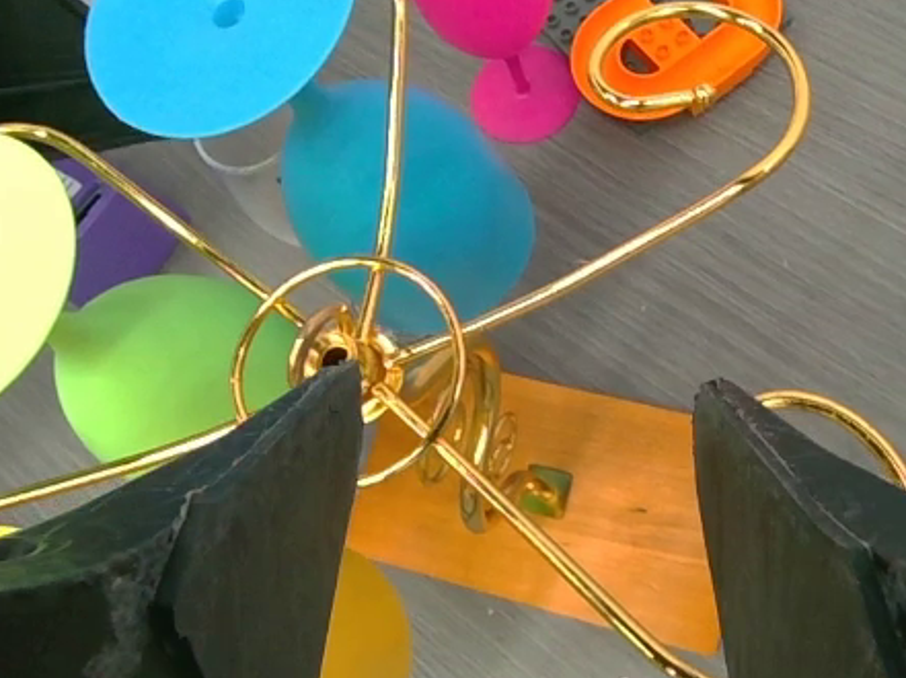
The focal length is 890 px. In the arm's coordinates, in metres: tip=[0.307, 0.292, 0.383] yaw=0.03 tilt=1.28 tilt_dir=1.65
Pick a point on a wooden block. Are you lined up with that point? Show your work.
Wooden block: at (607, 438)
Going straight down, the gripper lands at: (646, 575)
Gap right in the image ≈ -0.019 m
Gap up in the image ≈ 0.074 m
Image right, in the arm's axes = (cos(yaw), sin(yaw)) = (cos(0.03), sin(0.03)) = (1.000, 0.030)
Image up, in the arm's axes = (-sin(yaw), cos(yaw)) = (-0.030, 1.000)
Move = gap right × image right + gap up × image up = -0.019 × (1.000, 0.030) + 0.074 × (-0.030, 1.000) = (-0.021, 0.073) m
Goal = tip + move = (0.307, 0.292) + (-0.021, 0.073) = (0.286, 0.365) m
Length of the move = √((-0.021)² + 0.073²) = 0.076 m
Lined up (within 0.02 m)? 0.076 ≥ 0.02, so no
